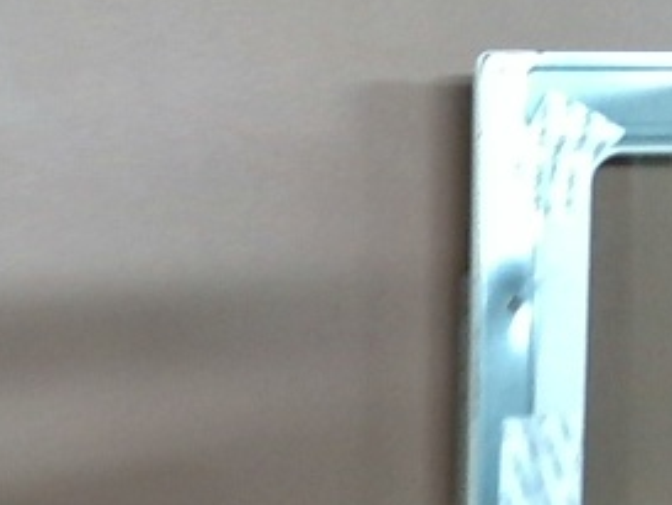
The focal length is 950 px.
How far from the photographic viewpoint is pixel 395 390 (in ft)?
1.198

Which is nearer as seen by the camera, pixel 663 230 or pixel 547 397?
pixel 547 397

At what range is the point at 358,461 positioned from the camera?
14.26 inches

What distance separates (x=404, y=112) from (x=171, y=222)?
9.6 cm

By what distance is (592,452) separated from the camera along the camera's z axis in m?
0.393

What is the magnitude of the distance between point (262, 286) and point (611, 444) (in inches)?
6.21

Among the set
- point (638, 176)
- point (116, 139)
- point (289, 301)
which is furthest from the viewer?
point (638, 176)

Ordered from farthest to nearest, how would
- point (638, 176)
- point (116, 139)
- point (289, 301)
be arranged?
point (638, 176), point (289, 301), point (116, 139)

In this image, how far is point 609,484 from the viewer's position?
0.396 meters

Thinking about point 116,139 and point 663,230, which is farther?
point 663,230

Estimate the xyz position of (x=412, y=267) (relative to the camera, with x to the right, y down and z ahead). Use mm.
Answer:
(27, 6, 364)

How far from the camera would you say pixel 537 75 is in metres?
0.333

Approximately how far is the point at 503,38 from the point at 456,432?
0.491 feet

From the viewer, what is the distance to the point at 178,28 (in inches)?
13.06

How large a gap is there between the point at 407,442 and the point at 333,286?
6.7cm

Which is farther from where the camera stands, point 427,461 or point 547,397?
point 427,461

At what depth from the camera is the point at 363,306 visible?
1.178 feet

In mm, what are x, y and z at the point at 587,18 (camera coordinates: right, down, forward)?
(93, -88, 380)

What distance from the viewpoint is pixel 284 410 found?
35.1cm

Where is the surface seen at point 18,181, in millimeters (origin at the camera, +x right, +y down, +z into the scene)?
(-109, -25, 317)

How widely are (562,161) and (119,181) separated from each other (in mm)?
151

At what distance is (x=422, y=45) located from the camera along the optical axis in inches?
14.19
